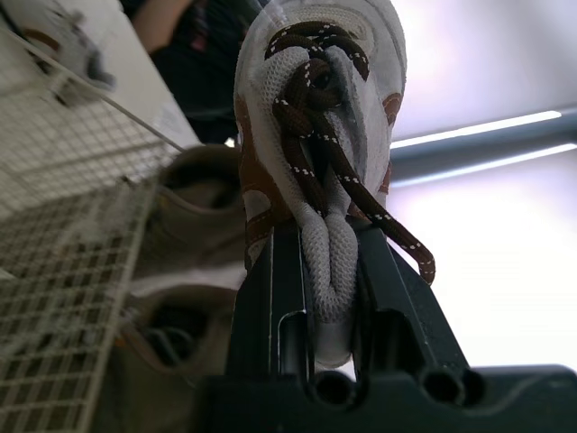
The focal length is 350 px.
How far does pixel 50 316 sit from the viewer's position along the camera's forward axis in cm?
21.1

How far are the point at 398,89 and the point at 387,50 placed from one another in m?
0.01

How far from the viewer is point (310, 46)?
0.276 feet

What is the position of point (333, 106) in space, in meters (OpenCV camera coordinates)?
(0.011, -0.026, 0.083)

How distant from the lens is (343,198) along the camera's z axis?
0.08m

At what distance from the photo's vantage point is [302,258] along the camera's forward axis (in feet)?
0.23

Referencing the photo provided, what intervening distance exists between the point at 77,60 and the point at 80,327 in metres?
0.33

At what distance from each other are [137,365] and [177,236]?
0.09 meters

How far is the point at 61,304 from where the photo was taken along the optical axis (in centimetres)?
21.5

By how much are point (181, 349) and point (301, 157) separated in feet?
0.43

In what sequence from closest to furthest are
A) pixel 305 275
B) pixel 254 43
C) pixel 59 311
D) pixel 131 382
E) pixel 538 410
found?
pixel 538 410
pixel 305 275
pixel 254 43
pixel 131 382
pixel 59 311

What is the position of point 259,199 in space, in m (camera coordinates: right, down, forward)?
(-0.007, -0.004, 0.091)

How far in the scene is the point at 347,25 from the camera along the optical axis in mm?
103

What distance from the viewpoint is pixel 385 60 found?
0.11 m

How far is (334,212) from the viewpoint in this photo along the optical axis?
8.0 centimetres

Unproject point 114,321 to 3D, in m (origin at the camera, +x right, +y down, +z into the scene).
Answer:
(-0.091, 0.055, 0.184)

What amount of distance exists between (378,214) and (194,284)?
0.14m

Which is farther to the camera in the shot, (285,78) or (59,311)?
(59,311)

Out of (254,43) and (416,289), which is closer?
(416,289)

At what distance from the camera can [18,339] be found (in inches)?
7.99

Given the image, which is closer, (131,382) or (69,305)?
(131,382)

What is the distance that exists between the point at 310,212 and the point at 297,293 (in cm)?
2.1

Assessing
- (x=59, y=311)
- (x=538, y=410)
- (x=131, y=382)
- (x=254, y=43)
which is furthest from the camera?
(x=59, y=311)
